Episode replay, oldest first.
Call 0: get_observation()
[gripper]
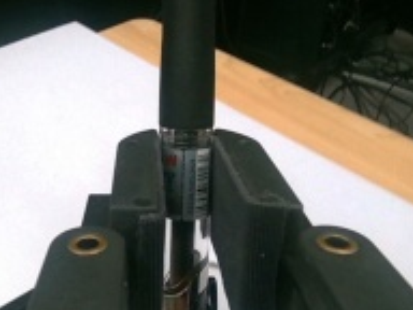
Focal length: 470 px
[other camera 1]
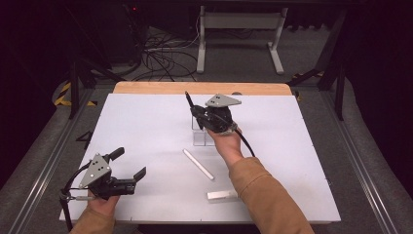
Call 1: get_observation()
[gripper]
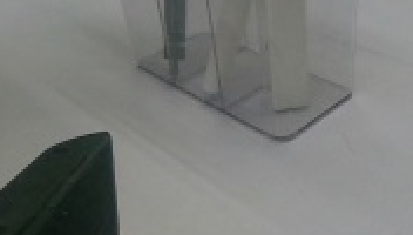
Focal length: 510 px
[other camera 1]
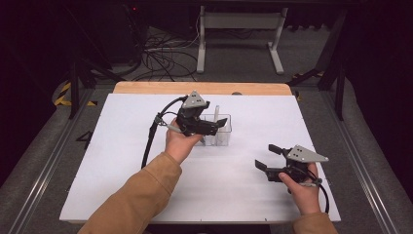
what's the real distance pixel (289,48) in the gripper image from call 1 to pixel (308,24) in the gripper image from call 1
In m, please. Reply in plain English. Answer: About 0.013 m apart.
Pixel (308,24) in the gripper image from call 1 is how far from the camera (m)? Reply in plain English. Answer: It's about 0.222 m away.
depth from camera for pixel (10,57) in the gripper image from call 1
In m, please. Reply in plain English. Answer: Depth: 0.357 m.
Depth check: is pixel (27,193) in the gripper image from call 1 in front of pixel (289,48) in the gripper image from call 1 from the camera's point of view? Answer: yes
